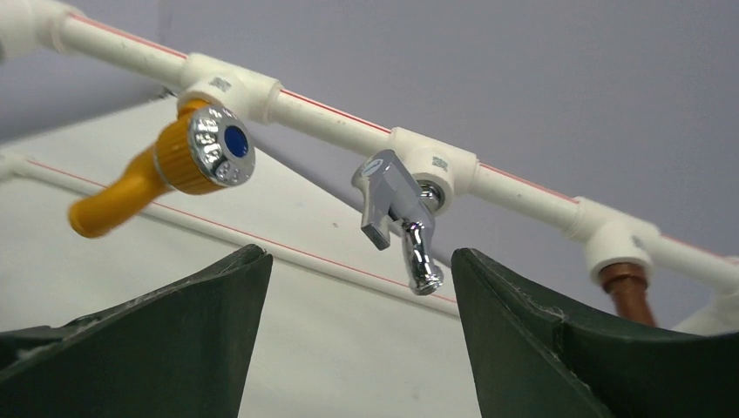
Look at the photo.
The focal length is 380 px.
From the camera's view, to sweep the white tee fitting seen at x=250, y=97 away from the gripper, do you sweep to the right?
no
Does moving the white tee fitting rightward, as the camera sees it, eat into the gap between it and the chrome faucet?
yes
